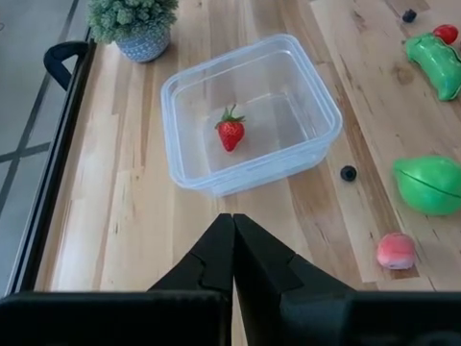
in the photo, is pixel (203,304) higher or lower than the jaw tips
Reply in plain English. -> In the photo, pixel (203,304) appears lower than the jaw tips.
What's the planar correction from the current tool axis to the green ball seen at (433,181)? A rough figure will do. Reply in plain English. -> To line the gripper up with the green ball seen at (433,181) in its own frame, it should move 17 cm right and 3 cm down.
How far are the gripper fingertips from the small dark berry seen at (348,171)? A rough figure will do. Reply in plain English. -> The distance from the fingertips to the small dark berry seen at (348,171) is 24 cm.
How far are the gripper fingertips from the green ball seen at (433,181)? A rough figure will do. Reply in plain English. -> The distance from the fingertips to the green ball seen at (433,181) is 21 cm.
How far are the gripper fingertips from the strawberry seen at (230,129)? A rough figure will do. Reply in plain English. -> The distance from the fingertips to the strawberry seen at (230,129) is 26 cm.
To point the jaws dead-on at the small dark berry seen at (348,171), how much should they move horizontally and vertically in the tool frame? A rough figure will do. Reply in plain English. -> To line the gripper up with the small dark berry seen at (348,171) in its own frame, it should move 13 cm right and 5 cm down.
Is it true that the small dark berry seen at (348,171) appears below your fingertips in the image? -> No.
